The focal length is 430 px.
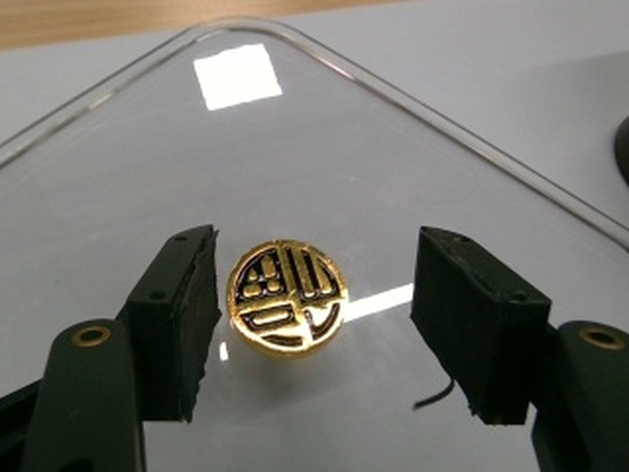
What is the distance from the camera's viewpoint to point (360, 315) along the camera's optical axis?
15.1cm

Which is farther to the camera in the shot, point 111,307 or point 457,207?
point 457,207

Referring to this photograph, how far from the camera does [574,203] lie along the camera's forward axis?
0.638 feet

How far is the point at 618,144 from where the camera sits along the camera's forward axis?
0.700 ft

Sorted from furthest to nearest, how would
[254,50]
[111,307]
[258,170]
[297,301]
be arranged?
1. [254,50]
2. [258,170]
3. [111,307]
4. [297,301]

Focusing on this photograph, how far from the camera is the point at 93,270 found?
0.141 metres

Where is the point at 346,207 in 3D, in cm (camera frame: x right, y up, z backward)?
(1.3, 1.1, -17.2)

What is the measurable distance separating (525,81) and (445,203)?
100 mm

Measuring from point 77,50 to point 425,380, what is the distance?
20.4cm

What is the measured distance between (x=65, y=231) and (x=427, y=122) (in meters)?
0.161

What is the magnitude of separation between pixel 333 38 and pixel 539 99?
11.0cm

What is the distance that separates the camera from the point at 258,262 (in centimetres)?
10.6

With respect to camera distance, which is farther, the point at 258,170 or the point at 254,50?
the point at 254,50

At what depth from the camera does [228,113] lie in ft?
0.607

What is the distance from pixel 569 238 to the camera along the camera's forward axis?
18.5cm

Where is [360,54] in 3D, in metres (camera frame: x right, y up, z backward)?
(0.023, 0.093, -0.219)

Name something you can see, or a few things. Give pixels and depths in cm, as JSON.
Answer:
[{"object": "gold emblem knob", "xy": [289, 295], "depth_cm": 11.1}, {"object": "lid", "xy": [413, 148], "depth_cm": 19.3}]

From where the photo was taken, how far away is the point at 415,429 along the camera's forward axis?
0.448 ft
